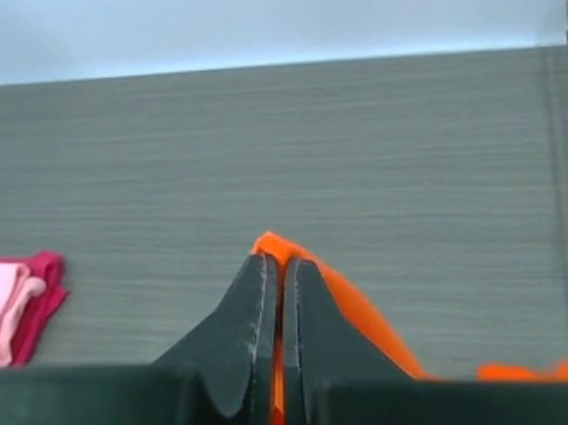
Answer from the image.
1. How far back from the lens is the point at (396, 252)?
27.1 inches
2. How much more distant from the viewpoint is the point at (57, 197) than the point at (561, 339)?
10.7 inches
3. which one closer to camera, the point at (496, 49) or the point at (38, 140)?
the point at (496, 49)
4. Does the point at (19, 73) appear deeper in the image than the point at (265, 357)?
yep
